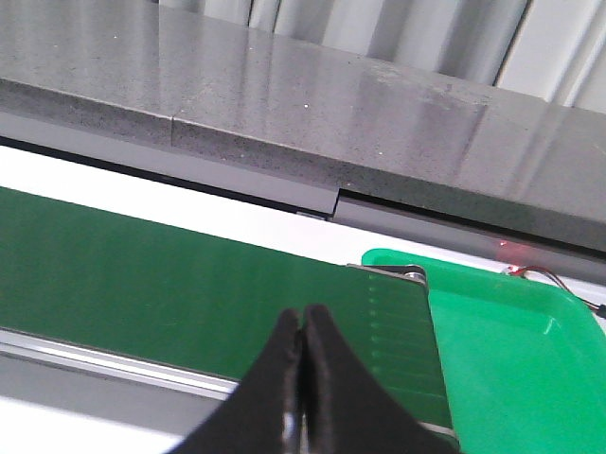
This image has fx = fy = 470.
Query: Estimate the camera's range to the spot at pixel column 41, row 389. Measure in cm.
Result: 33 centimeters
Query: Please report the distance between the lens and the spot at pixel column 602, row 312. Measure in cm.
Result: 57 centimeters
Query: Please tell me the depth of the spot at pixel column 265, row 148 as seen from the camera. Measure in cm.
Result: 58 centimeters
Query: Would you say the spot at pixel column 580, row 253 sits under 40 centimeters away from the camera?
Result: No
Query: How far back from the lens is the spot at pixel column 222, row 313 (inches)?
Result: 14 inches
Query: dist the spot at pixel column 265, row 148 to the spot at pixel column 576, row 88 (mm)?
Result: 857 millimeters
